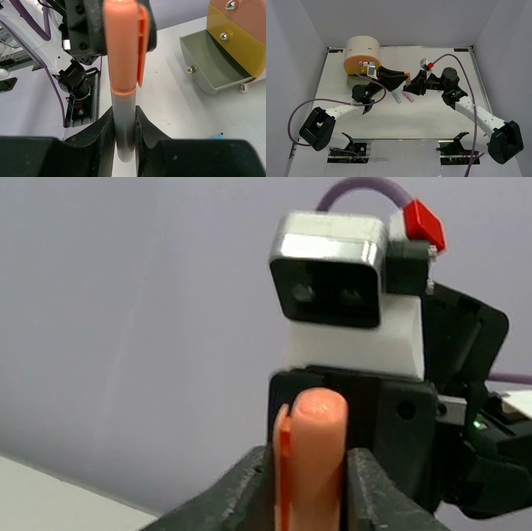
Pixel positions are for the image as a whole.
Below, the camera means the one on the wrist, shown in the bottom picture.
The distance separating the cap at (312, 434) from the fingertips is 1.6 cm.
